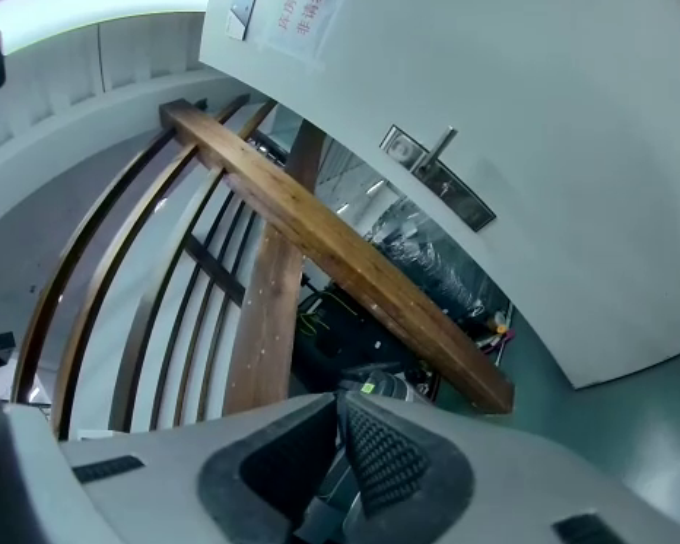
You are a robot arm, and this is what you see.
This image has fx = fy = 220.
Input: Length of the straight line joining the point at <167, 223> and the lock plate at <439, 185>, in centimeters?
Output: The distance is about 257.0 cm.
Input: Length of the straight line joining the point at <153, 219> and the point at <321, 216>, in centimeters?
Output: The distance is about 224.4 cm.
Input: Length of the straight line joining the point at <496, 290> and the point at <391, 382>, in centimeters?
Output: The distance is about 112.3 cm.
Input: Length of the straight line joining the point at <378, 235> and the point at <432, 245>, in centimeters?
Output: The distance is about 32.7 cm.
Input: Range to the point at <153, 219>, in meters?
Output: Its depth is about 1.946 m.
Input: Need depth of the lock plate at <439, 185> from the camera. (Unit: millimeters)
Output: Maybe 521 mm.
